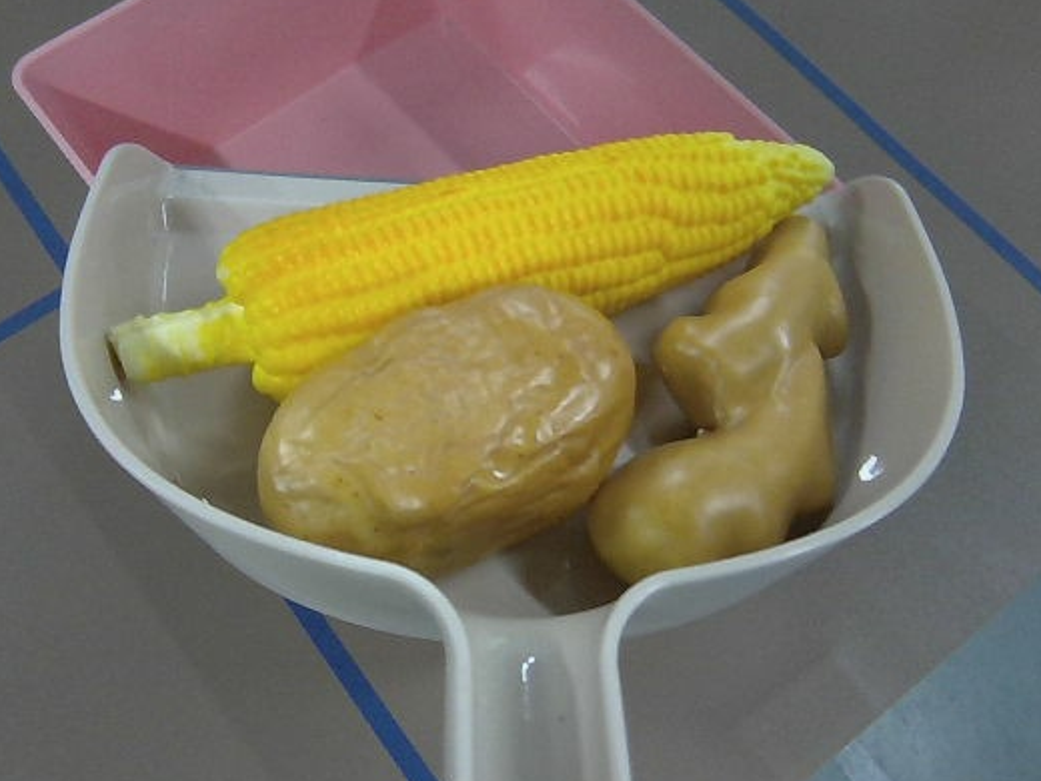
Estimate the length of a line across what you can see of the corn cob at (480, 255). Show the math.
Real span ≈ 18.6 cm
Endpoints: (112, 351), (832, 165)
Apparent span = √((832 − 112)² + (351 − 165)²) = 744 px
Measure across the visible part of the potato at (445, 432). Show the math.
Real span ≈ 5.6 cm
Endpoints: (391, 323), (502, 545)
Apparent span = √((502 − 391)² + (545 − 323)²) = 248 px
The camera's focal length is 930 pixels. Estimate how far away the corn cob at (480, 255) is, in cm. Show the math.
Distance = focal length × real span ÷ apparent span = 930 × 18.6 ÷ 744 = 23.2 cm
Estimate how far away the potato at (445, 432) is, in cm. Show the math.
Distance = focal length × real span ÷ apparent span = 930 × 5.6 ÷ 248 = 21.0 cm
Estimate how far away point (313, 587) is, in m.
0.17
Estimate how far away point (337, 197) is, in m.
0.24
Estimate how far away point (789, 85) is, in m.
0.53
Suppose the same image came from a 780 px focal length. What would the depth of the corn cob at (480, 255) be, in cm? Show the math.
Distance = focal length × real span ÷ apparent span = 780 × 18.6 ÷ 744 = 19.5 cm
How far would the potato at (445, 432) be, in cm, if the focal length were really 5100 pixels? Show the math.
Distance = focal length × real span ÷ apparent span = 5100 × 5.6 ÷ 248 = 115.2 cm
